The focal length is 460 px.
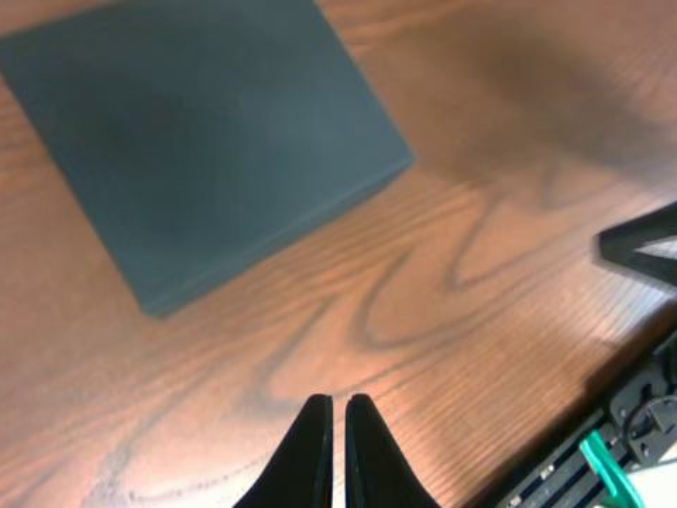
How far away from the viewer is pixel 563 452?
0.387 meters

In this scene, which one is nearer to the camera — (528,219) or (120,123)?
(120,123)

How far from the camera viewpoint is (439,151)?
1.417 feet

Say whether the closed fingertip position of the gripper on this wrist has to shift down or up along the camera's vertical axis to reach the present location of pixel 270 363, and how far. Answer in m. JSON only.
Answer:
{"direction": "down", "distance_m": 0.050}

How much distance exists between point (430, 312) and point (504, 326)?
7.4 centimetres

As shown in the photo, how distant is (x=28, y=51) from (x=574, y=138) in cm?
48.5

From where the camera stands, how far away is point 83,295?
12.69 inches

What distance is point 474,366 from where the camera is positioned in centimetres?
39.9

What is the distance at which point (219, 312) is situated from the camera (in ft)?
1.137

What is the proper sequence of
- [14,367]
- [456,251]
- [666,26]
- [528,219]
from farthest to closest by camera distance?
1. [666,26]
2. [528,219]
3. [456,251]
4. [14,367]

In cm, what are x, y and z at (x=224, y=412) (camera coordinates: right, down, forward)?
(-8.3, 11.6, 33.4)

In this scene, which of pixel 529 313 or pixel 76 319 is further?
pixel 529 313

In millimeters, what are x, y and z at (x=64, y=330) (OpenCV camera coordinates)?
(-190, 53, 315)

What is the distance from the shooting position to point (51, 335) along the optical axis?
312mm

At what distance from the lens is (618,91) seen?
51.9cm

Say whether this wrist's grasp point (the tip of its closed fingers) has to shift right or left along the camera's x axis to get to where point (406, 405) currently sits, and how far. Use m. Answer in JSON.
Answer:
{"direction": "right", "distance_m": 0.057}

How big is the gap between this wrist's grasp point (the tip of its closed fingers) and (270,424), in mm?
268

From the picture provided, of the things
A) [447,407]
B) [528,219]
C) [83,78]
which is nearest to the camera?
[83,78]

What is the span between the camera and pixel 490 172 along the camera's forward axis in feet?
1.458

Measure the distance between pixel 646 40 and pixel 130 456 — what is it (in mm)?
693

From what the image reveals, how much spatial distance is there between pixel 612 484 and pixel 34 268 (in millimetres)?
487

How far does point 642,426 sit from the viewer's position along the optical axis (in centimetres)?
41.0

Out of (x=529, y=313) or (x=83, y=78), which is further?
(x=529, y=313)

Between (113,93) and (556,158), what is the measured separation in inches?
16.22

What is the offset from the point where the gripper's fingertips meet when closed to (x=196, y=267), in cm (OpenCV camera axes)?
(-8.1, -2.6, 17.2)

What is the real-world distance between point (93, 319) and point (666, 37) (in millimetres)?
700

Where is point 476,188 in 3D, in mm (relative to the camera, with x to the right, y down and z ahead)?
(131, -62, 436)
